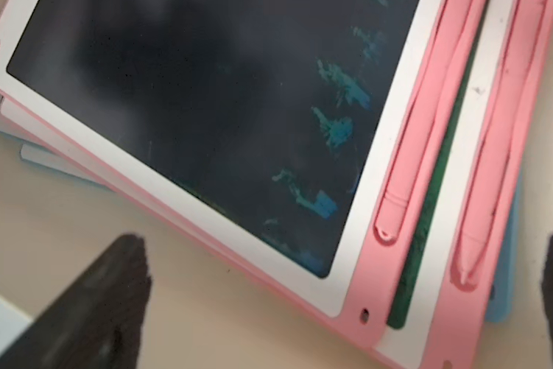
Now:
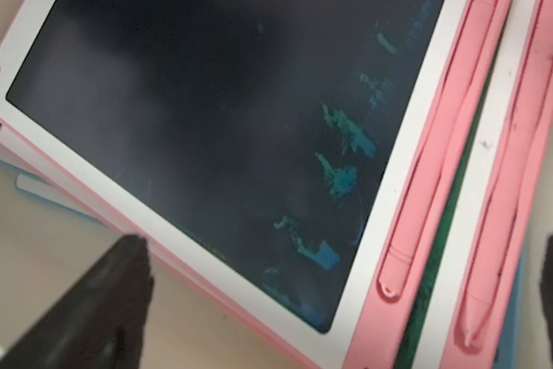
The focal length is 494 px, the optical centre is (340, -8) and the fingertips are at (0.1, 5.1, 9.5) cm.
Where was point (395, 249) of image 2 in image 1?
[391, 194]
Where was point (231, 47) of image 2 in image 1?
[226, 11]
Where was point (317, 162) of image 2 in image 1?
[313, 115]
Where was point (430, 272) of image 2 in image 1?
[425, 214]
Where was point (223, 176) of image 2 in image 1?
[222, 135]
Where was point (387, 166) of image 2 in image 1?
[382, 115]
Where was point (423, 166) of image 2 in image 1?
[417, 113]
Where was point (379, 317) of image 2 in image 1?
[377, 259]
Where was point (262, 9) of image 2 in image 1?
out of view
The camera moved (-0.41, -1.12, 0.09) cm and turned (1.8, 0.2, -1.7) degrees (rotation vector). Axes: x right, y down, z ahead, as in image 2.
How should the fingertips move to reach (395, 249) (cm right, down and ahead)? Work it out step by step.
In image 1: (391, 194)
Lens distortion: small, but non-square pixels can throw off triangulation
Estimated depth: about 17.9 cm
Right of the camera: about 2.0 cm
Down from the camera: about 8.7 cm
Offset = (right, down, depth) - fingertips = (2.0, 8.7, 17.9) - (0.1, 5.1, 9.5) = (1.9, 3.6, 8.4) cm
Between the fingers? no
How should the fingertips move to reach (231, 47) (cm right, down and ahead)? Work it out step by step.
In image 1: (226, 11)
Lens distortion: small, but non-square pixels can throw off triangulation
Estimated depth: about 24.2 cm
Right of the camera: about -5.3 cm
Down from the camera: about 2.5 cm
Offset = (right, down, depth) - fingertips = (-5.3, 2.5, 24.2) - (0.1, 5.1, 9.5) = (-5.4, -2.6, 14.7) cm
Between the fingers? no
